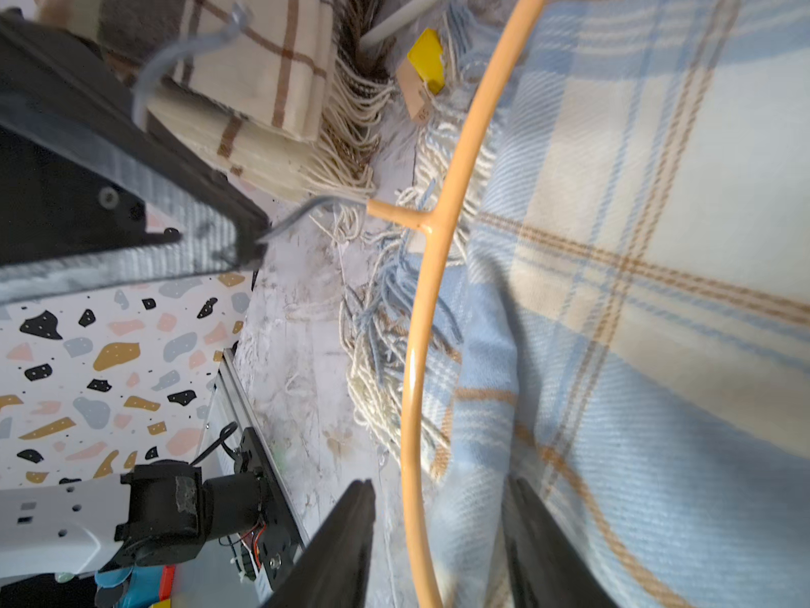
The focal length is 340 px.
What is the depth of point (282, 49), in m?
0.307
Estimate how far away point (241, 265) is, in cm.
9.5
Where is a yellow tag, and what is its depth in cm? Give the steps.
Position in the image: (424, 55)
Opposite edges: (417, 39), (444, 76)
Size in the image = sqrt((444 - 417)^2 + (76 - 39)^2) = 46 px
Actual size: about 4.0 cm
Depth = focal length * actual size / size in the image = 340 * 4.0 / 46 = 29.6 cm
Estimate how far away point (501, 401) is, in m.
0.153
